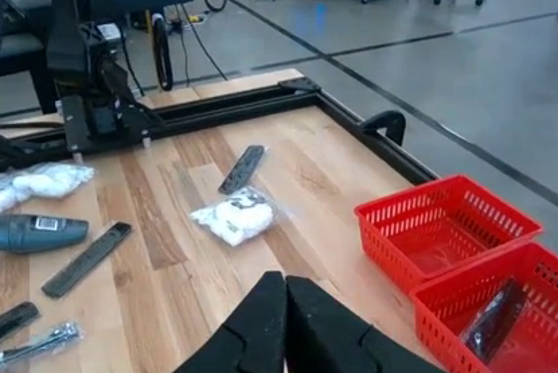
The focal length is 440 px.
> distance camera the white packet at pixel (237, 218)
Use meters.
0.510 m
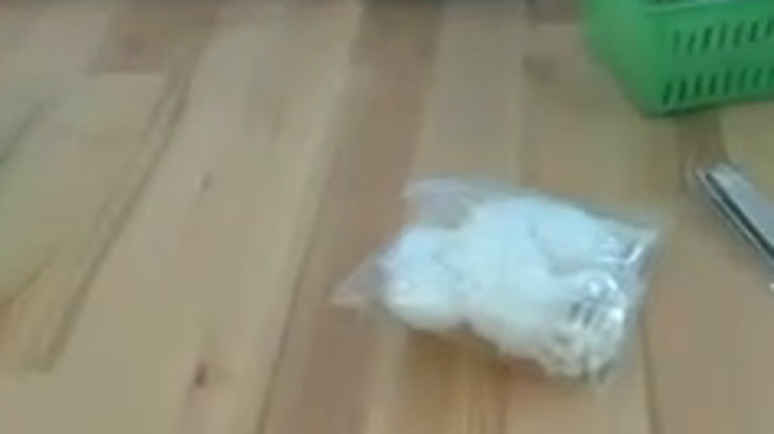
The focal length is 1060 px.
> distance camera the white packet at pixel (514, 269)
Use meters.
0.347 m
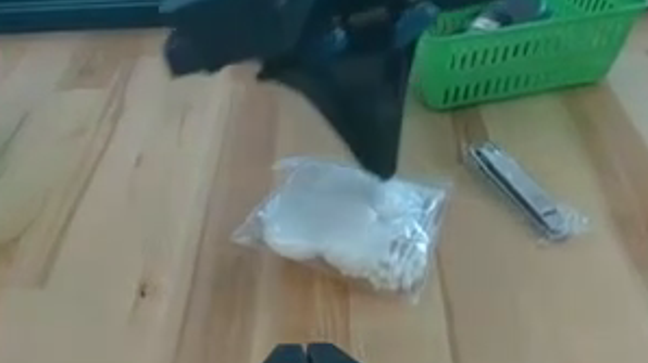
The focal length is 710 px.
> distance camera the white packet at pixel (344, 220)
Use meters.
0.342 m
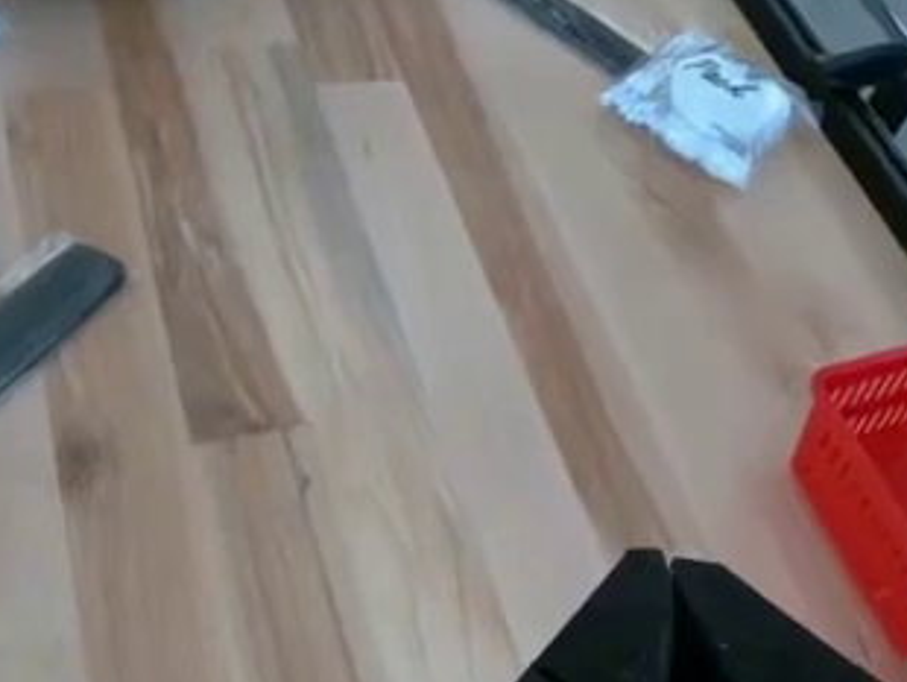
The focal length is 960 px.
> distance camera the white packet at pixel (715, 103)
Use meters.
0.503 m
